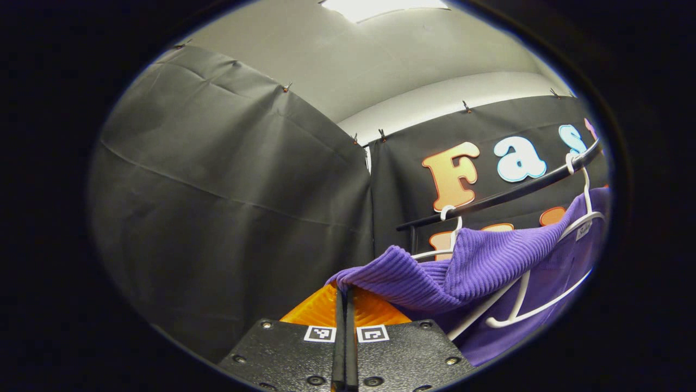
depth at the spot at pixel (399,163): 0.847 metres
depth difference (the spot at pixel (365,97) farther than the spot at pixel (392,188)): 0.776 metres
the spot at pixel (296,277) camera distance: 0.457 metres
